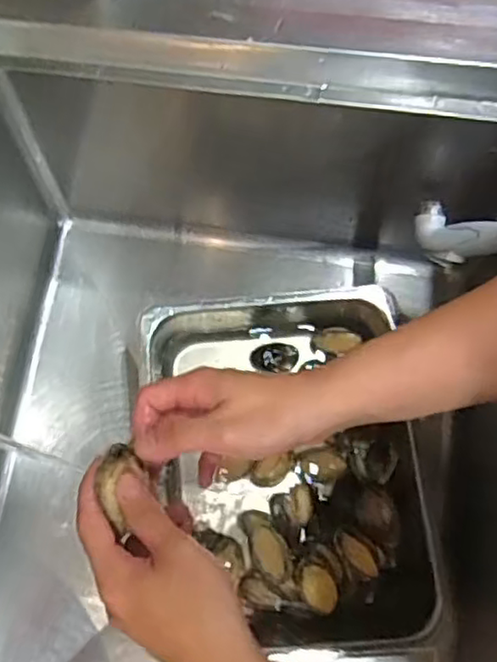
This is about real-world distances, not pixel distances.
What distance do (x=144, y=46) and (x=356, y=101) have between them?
0.601 feet

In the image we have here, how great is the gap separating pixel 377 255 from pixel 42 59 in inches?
17.67

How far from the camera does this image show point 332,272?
2.691ft

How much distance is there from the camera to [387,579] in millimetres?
708

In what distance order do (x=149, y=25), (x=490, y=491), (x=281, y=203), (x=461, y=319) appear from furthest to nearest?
(x=490, y=491) → (x=281, y=203) → (x=149, y=25) → (x=461, y=319)

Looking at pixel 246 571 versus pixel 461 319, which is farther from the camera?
pixel 246 571

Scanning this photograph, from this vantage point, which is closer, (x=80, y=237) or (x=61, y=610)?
(x=61, y=610)

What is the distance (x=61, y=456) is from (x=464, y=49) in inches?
22.30

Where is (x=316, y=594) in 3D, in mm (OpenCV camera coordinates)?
(63, 254, 678)

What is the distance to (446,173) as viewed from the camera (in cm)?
62.7

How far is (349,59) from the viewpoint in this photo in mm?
538

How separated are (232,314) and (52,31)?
342 millimetres

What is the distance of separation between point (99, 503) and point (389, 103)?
38.2cm

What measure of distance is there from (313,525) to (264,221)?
0.342 metres

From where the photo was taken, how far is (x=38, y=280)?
78.6 cm

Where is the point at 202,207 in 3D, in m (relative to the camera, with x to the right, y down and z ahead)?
(-0.057, -0.150, 0.781)

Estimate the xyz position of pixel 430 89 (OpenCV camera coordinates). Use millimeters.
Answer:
(145, -197, 542)

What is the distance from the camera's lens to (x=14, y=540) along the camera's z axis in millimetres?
723

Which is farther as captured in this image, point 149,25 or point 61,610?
point 61,610

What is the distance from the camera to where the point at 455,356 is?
1.317 ft

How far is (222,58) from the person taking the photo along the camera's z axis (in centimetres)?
53.4

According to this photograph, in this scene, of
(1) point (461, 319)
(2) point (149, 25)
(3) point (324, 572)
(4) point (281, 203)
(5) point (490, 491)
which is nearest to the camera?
(1) point (461, 319)

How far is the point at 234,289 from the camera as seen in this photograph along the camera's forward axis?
0.824 metres
